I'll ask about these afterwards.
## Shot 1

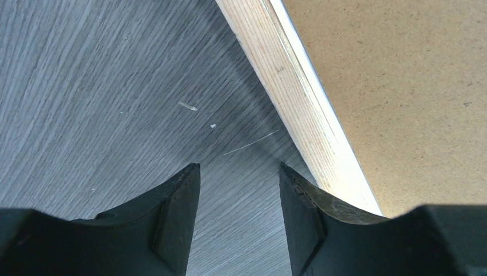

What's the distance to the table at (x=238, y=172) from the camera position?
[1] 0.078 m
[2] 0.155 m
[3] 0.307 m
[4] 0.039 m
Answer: 2
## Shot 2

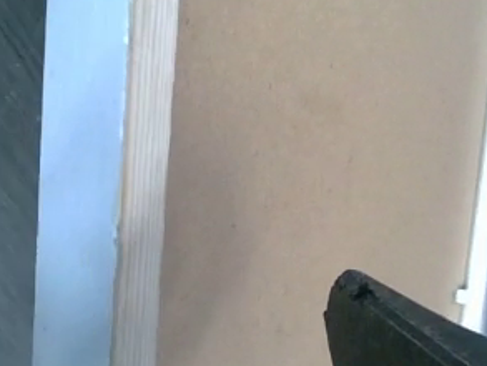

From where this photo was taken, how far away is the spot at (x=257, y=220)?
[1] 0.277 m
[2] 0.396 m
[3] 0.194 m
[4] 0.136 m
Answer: 3
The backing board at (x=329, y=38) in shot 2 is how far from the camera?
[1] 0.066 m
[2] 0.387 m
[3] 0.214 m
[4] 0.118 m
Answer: 3
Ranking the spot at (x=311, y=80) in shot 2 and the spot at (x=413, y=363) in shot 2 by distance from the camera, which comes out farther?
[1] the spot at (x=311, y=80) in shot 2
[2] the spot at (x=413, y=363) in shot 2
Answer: 1
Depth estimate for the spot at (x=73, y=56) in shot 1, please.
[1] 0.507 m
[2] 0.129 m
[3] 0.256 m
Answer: 2
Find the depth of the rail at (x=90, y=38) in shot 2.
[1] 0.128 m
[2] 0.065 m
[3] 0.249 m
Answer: 1
